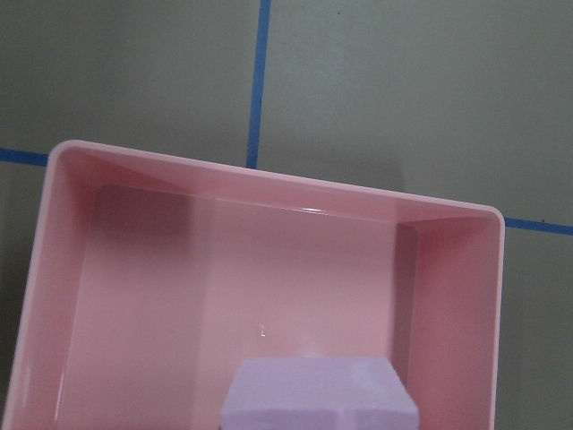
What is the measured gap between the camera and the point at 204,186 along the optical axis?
0.33 metres

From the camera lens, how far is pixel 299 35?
1.319 feet

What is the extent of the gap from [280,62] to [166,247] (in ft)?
0.66

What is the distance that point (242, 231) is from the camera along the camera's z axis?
371 millimetres

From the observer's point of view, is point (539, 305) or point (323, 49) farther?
point (539, 305)

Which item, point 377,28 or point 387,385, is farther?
point 377,28

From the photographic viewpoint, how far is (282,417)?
134 mm

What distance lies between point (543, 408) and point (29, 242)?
0.54 meters

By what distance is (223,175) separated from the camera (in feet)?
0.93

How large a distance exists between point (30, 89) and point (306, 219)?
255 mm

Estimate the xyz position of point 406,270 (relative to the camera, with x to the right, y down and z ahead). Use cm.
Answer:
(12.0, 5.4, 41.4)

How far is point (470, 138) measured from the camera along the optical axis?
449mm

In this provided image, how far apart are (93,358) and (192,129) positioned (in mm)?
207

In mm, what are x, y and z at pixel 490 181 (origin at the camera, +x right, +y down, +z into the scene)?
(222, -39, 452)

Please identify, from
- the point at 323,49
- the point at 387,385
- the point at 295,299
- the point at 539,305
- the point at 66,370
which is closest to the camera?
the point at 387,385

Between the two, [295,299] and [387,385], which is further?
[295,299]

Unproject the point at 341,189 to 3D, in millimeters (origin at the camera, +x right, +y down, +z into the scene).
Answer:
(39, -19, 294)

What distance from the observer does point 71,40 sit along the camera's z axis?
0.35 metres

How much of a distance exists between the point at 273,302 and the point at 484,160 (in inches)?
10.92

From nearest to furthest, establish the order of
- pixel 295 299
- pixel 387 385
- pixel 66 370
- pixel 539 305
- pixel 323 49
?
1. pixel 387 385
2. pixel 66 370
3. pixel 295 299
4. pixel 323 49
5. pixel 539 305

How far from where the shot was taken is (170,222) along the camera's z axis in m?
0.35

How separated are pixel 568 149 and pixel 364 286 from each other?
0.31 meters

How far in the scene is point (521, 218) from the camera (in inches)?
18.15
